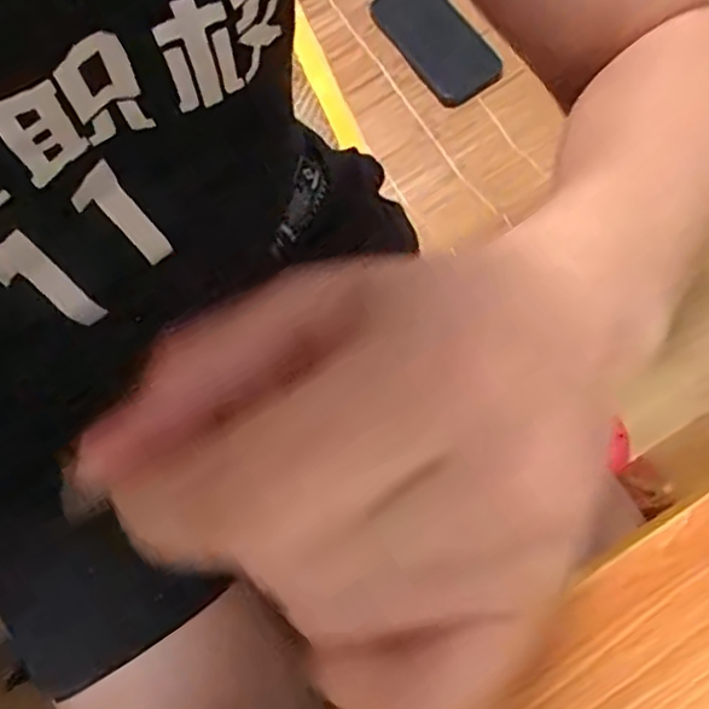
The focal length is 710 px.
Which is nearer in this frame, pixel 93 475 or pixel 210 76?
pixel 93 475

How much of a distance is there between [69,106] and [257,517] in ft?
0.810

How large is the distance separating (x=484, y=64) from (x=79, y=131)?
21.60 inches

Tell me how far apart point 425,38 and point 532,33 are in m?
0.480

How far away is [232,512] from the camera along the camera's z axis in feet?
0.365

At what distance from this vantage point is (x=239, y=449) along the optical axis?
11.2cm

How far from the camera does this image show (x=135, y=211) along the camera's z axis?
39.0 centimetres

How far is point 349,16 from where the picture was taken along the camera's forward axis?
0.786 m

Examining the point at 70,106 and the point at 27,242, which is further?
the point at 27,242

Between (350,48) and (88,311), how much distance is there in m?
0.498

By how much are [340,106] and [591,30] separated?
368 millimetres

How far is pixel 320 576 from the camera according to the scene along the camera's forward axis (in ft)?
0.404

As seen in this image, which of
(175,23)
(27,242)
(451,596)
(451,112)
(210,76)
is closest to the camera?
(451,596)

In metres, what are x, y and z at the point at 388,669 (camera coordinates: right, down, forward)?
(0.007, 0.062, 0.137)

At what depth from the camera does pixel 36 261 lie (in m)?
0.365

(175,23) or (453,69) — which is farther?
(453,69)

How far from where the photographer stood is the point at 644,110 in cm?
31.5

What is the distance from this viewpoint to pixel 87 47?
277mm

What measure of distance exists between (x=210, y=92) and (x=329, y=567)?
26.8 cm

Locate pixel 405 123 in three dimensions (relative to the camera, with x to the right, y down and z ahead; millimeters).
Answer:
(51, -238, 756)

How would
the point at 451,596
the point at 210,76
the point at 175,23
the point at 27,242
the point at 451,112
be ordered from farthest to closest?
the point at 451,112 → the point at 27,242 → the point at 210,76 → the point at 175,23 → the point at 451,596

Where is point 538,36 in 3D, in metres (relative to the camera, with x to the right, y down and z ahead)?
(0.083, -0.144, 0.335)

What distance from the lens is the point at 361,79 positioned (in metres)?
0.770
